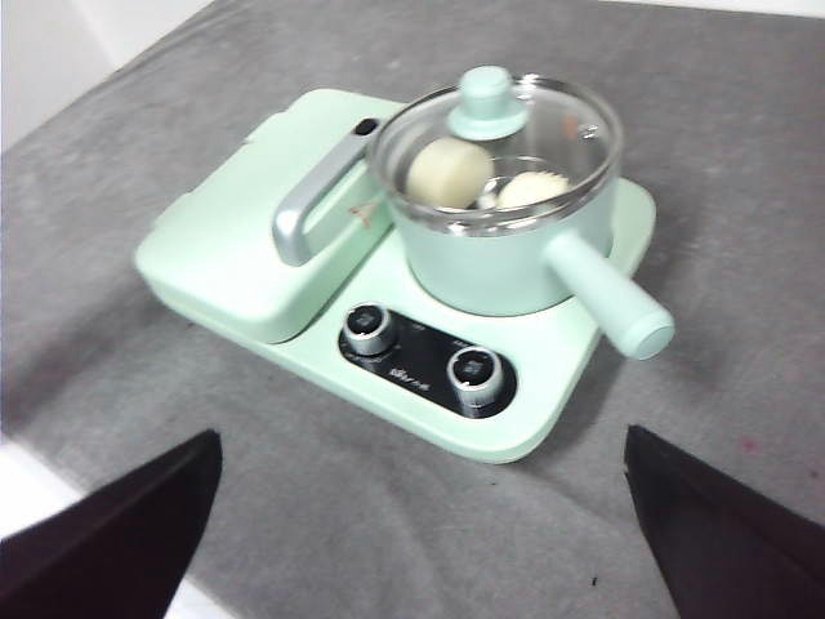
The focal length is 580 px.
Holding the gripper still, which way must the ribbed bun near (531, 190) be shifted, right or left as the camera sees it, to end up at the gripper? left
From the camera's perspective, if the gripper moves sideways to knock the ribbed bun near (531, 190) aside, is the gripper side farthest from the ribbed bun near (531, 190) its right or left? left
